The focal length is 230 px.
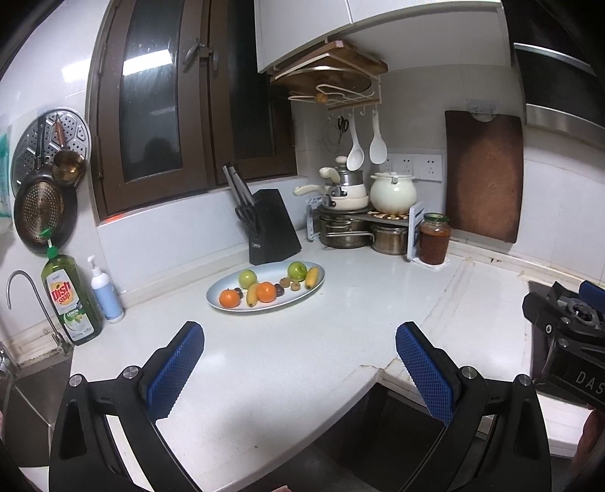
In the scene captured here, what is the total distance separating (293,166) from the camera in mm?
908

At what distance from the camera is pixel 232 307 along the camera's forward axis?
501 mm

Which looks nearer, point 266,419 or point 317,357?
point 266,419

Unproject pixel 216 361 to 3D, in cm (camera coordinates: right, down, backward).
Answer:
(-14.7, 18.3, -36.0)

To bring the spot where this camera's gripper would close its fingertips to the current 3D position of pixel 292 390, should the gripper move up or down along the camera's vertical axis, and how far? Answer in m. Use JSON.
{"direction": "down", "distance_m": 0.160}

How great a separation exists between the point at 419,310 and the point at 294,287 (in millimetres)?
294

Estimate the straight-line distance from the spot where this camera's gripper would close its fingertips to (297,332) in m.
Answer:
0.31

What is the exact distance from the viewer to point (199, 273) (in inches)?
26.29

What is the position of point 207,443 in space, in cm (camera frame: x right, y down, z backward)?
(-12.0, 24.2, -21.2)

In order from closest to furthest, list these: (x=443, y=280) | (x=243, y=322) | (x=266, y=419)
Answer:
(x=266, y=419), (x=243, y=322), (x=443, y=280)

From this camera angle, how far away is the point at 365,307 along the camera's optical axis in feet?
1.58

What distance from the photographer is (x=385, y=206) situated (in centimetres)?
68.2

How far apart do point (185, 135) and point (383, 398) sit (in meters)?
0.81

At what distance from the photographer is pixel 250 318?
1.570ft

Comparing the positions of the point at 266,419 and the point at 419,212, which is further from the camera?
the point at 419,212

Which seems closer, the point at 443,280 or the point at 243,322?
the point at 243,322

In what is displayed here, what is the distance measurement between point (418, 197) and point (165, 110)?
87.8 cm

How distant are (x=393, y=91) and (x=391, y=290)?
69.6 cm

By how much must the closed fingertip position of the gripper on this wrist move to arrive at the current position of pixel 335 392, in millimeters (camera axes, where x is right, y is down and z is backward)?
(52, 160, -160)

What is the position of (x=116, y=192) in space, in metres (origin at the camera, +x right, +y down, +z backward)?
(-0.521, -0.185, -0.489)

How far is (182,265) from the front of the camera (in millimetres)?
639

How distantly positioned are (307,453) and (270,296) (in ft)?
1.12

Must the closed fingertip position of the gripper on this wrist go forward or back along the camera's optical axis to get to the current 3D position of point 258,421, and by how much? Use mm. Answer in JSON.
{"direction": "forward", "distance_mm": 122}

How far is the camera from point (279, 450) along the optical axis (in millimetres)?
209

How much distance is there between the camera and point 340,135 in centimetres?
77.3

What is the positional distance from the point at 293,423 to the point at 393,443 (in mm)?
317

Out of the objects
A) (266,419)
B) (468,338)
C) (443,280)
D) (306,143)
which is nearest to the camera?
(266,419)
